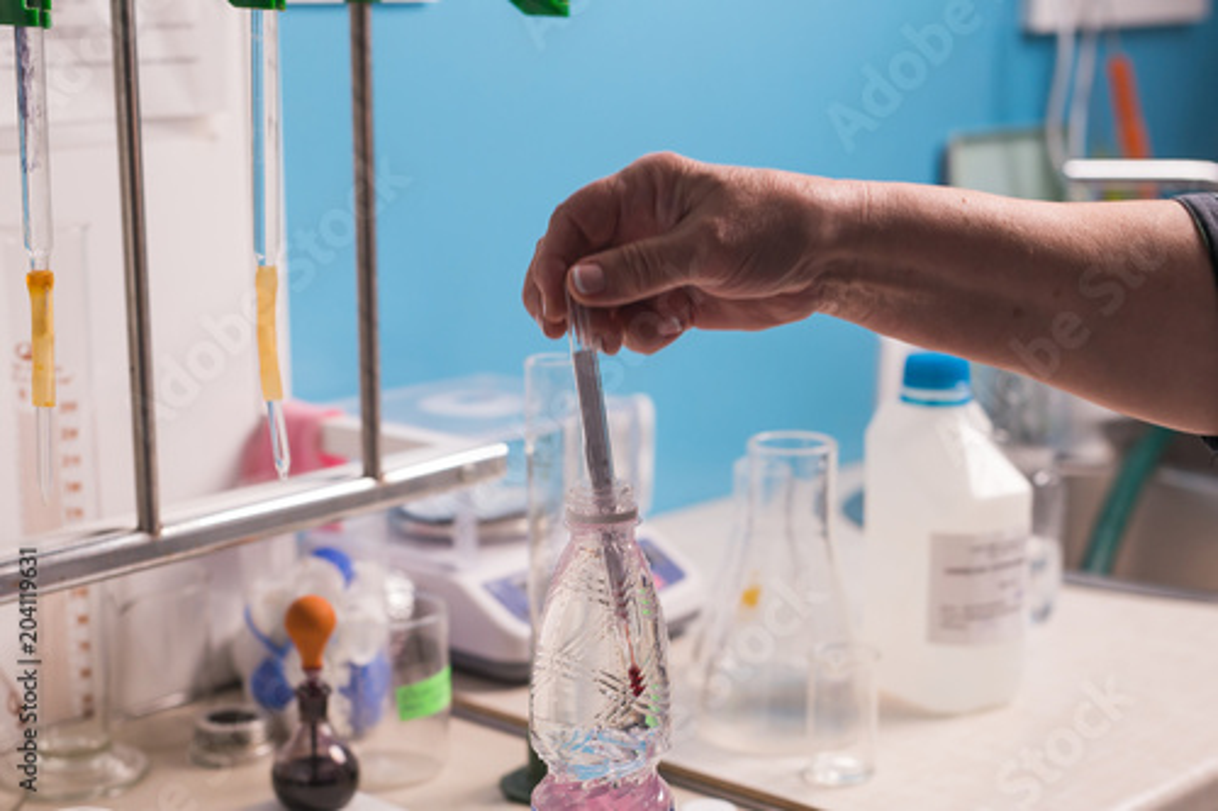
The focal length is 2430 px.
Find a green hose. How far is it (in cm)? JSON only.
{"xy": [1124, 500], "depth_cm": 210.9}
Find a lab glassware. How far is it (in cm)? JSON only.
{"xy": [37, 239], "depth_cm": 113.6}
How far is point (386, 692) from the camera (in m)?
1.387
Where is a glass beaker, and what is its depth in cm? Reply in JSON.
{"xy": [773, 597], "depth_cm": 144.7}
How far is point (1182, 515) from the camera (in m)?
2.110
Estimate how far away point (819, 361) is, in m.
2.038
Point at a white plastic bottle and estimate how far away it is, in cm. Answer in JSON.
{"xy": [943, 546], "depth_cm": 144.3}
